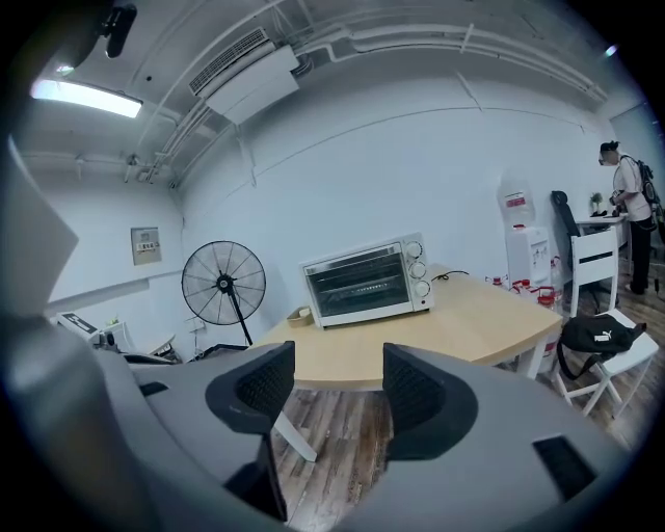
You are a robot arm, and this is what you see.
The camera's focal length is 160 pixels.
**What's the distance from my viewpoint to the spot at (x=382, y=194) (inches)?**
48.6 inches

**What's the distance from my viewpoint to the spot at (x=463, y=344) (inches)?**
10.9 inches

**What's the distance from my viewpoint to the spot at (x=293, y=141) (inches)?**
54.6 inches

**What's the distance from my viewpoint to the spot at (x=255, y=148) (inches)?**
59.7 inches

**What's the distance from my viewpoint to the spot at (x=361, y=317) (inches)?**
20.6 inches

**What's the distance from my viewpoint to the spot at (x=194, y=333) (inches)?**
75.5 inches

